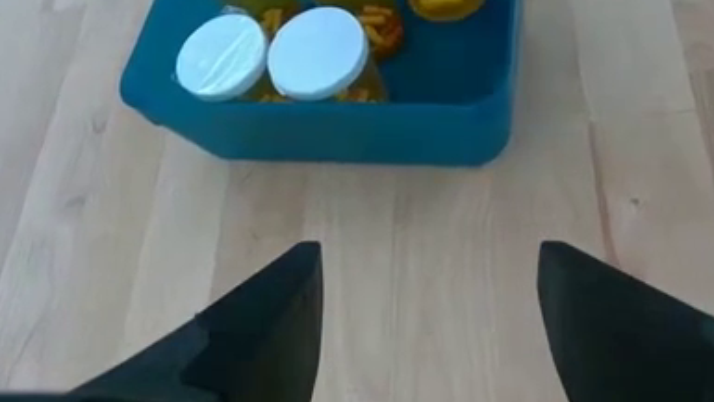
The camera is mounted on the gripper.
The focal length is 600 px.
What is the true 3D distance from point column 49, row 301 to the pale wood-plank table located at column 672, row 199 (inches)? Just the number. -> 12.5
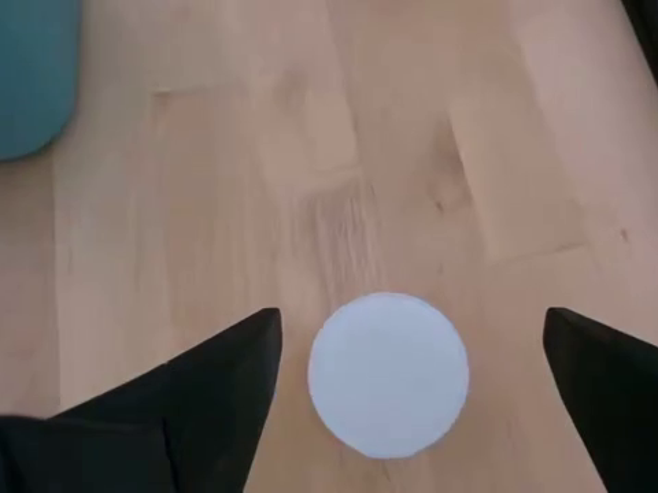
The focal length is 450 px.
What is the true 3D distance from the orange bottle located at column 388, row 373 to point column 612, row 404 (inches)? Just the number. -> 2.2
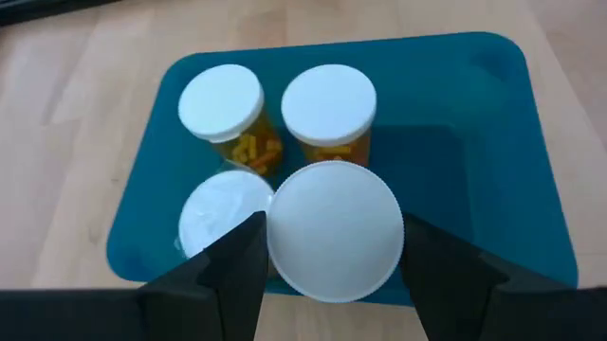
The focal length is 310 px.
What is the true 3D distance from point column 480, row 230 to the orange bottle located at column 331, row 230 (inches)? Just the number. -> 4.5
